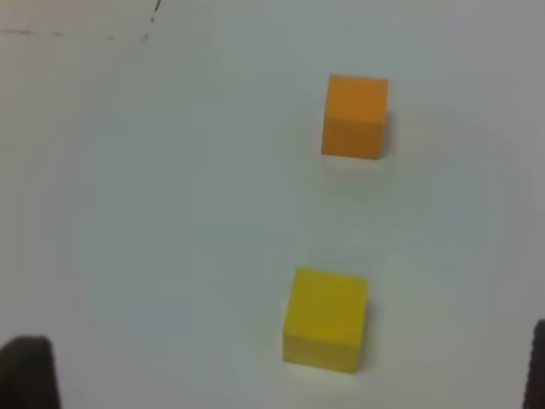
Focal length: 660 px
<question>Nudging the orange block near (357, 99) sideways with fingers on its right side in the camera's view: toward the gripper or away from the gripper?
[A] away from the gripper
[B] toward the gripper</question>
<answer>B</answer>
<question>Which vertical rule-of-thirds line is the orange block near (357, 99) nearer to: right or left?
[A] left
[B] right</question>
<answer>B</answer>
